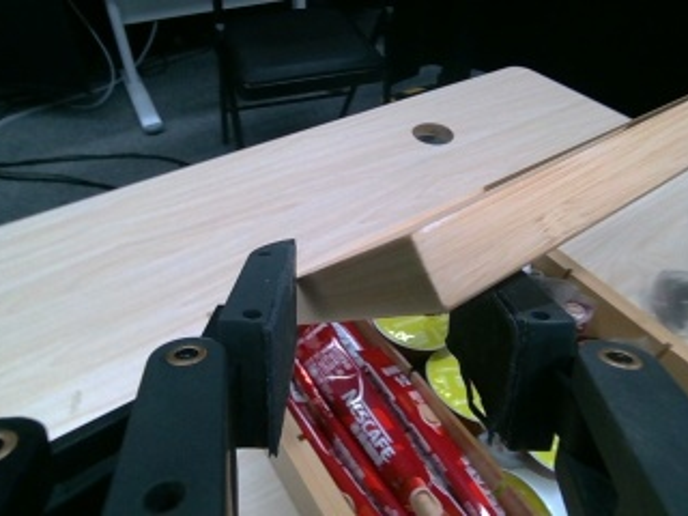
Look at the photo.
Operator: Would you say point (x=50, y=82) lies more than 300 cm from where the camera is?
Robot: No
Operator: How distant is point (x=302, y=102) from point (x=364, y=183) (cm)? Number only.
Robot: 144.4
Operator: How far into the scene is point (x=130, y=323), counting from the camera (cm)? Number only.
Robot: 35.8
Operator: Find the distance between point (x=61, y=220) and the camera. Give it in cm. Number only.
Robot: 43.6
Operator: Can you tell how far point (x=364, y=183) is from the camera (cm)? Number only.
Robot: 49.2
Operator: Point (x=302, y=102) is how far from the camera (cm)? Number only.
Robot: 182.2
